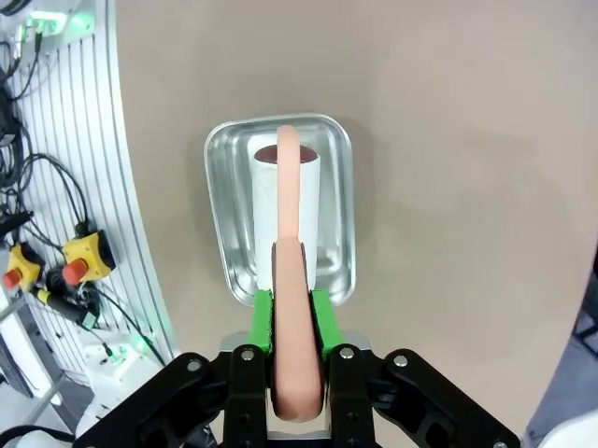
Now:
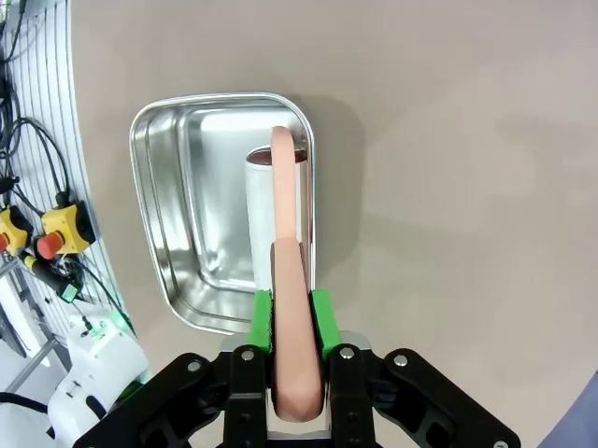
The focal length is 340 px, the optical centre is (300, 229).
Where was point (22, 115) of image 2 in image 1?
[35, 151]
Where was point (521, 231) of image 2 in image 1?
[492, 203]
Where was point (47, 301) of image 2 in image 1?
[58, 336]
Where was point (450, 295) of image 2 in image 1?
[447, 260]
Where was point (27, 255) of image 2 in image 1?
[39, 289]
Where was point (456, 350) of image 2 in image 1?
[457, 307]
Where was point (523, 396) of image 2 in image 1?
[518, 345]
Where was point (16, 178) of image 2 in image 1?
[31, 213]
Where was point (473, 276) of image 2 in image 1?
[461, 243]
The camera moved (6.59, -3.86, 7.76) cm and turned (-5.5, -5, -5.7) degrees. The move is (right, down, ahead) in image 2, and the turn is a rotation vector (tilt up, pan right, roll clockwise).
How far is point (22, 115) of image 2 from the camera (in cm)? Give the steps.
Same point in image 1: (35, 151)
Lens distortion: too large to triangulate
Depth ≈ 46.0 cm
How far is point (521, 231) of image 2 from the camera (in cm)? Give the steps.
Same point in image 1: (492, 203)
Lens distortion: too large to triangulate
Depth ≈ 23.7 cm
